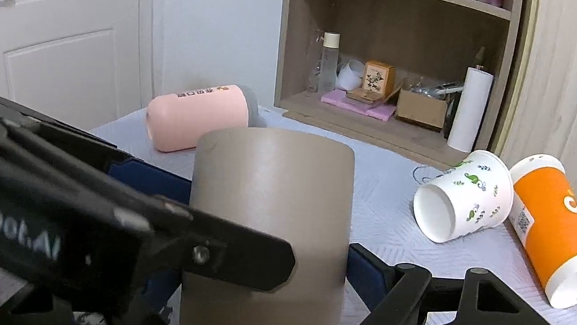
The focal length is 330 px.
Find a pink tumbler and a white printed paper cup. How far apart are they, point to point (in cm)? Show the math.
Pink tumbler: pixel (176, 118), depth ≈ 32.8 cm
White printed paper cup: pixel (468, 199), depth ≈ 23.1 cm
Gap in the image plane ≈ 26.6 cm
Depth gap = 32.8 - 23.1 = 9.7 cm
Distance = √(gap in the image plane² + depth gap²) = √(26.6² + 9.7²) = 28.3 cm
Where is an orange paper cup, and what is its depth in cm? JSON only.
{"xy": [538, 217], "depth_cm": 21.8}
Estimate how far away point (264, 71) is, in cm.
120.5
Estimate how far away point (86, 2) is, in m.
1.053
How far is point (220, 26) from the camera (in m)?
1.229
